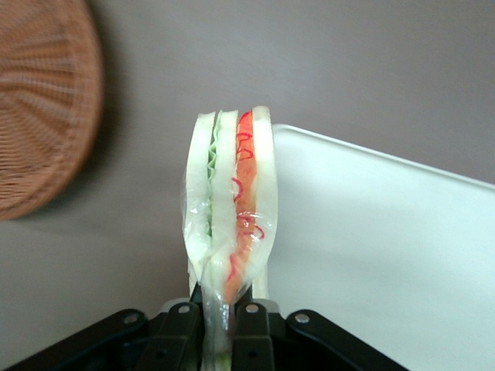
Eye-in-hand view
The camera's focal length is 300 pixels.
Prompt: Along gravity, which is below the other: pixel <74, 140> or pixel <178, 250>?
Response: Of pixel <74, 140> and pixel <178, 250>, pixel <178, 250> is lower.

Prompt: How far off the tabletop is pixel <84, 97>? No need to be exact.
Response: Measured up from the tabletop, pixel <84, 97> is at 6 centimetres.

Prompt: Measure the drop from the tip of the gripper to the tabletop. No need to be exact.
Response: The tool tip's height over the tabletop is 17 centimetres.

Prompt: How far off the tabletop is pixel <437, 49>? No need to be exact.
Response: Measured up from the tabletop, pixel <437, 49> is at 0 centimetres.

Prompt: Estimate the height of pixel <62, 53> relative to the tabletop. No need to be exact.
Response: Pixel <62, 53> is 2 centimetres above the tabletop.

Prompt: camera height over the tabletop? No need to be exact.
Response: The camera is 32 centimetres above the tabletop.

